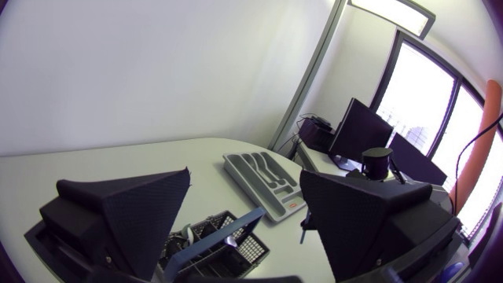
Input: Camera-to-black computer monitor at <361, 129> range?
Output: That's 121 centimeters.
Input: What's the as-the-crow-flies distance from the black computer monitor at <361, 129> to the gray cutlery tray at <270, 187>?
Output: ~98 centimeters
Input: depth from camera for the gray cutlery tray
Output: About 73 centimeters from the camera.
